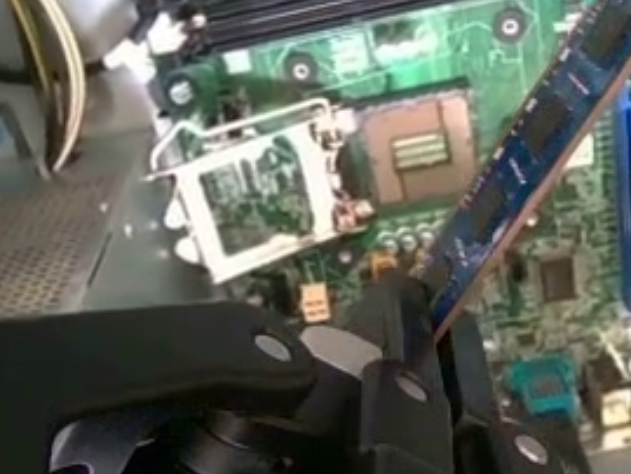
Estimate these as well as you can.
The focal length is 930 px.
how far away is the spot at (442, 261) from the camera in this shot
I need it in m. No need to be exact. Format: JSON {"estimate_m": 0.16}
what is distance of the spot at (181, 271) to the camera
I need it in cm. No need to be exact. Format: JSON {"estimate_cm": 35}
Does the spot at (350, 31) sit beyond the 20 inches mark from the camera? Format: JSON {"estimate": false}
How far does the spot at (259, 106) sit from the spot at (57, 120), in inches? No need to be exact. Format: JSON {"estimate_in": 3}
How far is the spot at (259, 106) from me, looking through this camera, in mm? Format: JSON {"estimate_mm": 343}
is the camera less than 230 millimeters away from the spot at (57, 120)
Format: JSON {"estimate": false}
